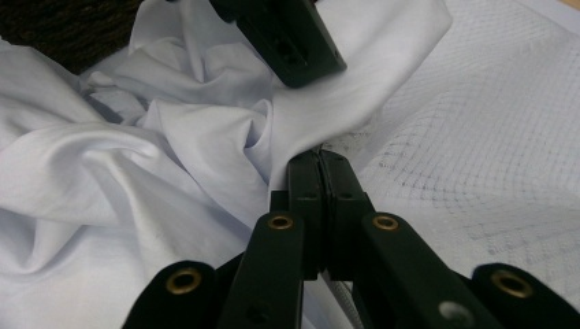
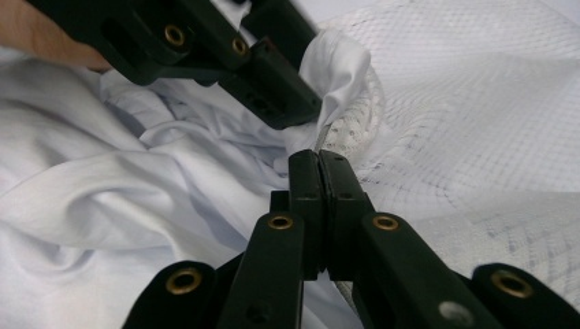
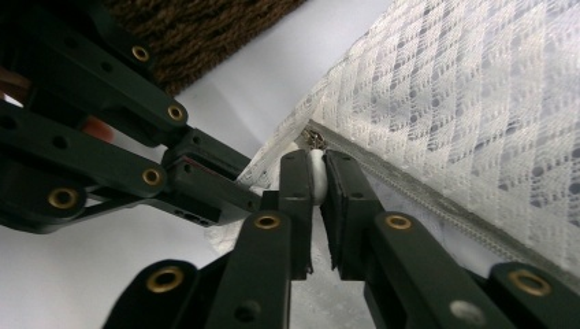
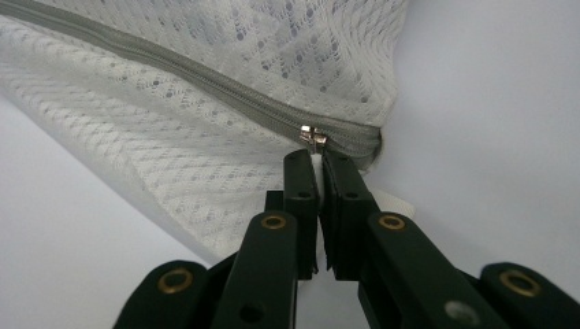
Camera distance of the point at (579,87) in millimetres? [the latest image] 150 millimetres
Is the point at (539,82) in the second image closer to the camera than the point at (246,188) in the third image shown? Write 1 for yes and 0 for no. 0
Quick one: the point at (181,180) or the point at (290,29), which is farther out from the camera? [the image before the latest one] the point at (290,29)
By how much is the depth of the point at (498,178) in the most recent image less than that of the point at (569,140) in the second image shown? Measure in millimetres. 66 millimetres
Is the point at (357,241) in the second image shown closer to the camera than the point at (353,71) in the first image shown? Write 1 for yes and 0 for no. 1
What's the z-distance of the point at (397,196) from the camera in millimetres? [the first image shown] 194 millimetres
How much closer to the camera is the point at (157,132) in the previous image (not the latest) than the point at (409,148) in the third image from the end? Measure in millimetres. 106 millimetres
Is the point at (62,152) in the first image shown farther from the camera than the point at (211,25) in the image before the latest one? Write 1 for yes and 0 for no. 0
